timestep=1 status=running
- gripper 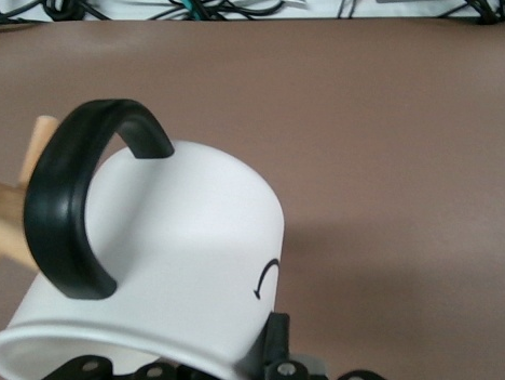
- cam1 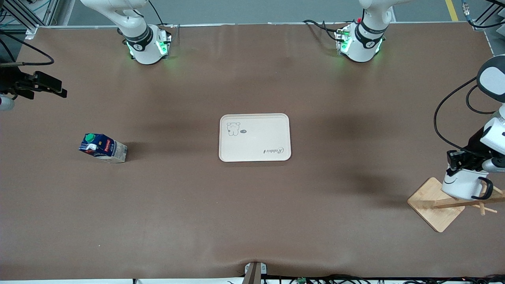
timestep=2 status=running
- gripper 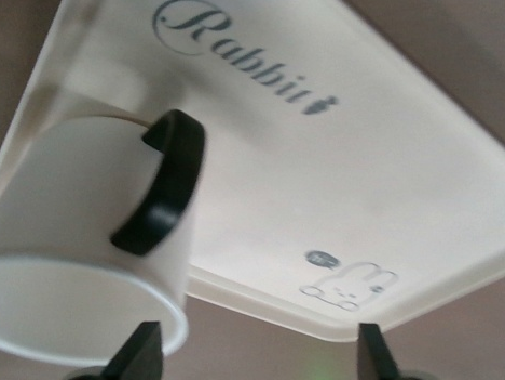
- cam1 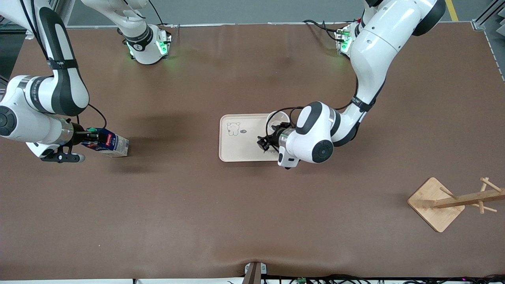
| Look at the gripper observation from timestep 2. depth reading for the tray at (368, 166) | 9.0 inches |
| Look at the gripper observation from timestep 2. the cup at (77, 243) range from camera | 6.0 inches |
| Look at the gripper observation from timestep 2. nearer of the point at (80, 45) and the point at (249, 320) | the point at (80, 45) |
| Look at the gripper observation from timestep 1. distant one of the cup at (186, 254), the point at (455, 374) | the point at (455, 374) |
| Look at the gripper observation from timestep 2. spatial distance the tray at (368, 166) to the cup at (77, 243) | 5.9 inches |
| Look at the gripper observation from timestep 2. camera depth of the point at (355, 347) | 15.8 inches |
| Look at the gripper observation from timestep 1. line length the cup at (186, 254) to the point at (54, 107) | 16.8 inches |
